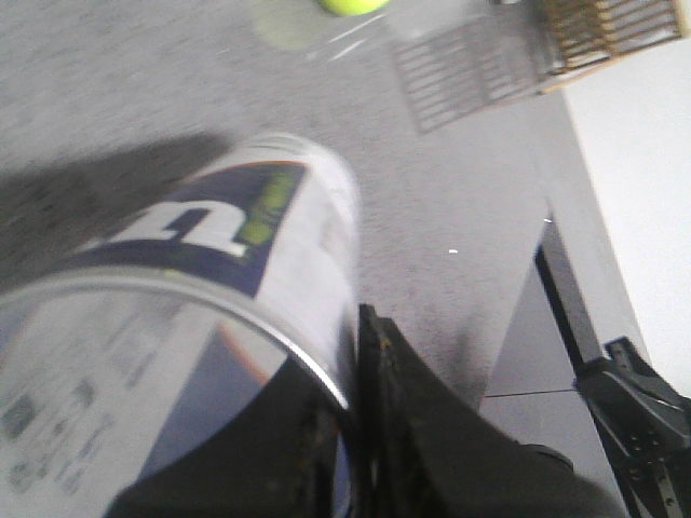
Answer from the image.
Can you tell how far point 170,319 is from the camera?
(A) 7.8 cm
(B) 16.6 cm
(B)
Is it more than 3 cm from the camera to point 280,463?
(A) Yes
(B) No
(A)
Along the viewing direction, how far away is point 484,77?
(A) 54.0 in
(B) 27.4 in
(B)
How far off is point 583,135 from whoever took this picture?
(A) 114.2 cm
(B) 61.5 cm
(A)
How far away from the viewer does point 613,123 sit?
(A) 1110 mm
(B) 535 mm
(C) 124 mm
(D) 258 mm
(A)
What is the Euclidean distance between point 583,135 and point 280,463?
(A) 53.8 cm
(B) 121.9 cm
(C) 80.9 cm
(B)
